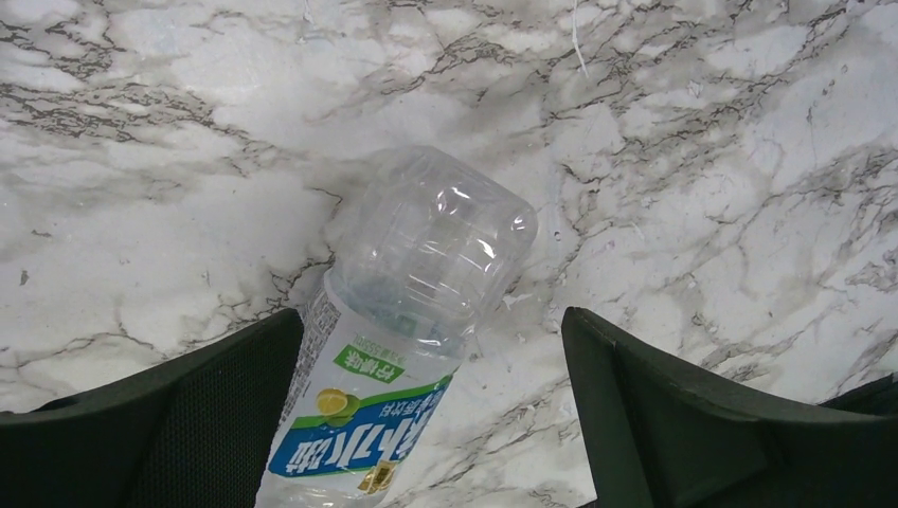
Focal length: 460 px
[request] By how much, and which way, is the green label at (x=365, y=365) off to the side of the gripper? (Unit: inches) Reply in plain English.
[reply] Measured sideways from the fingers, the position of the green label at (x=365, y=365) is 1.0 inches left.
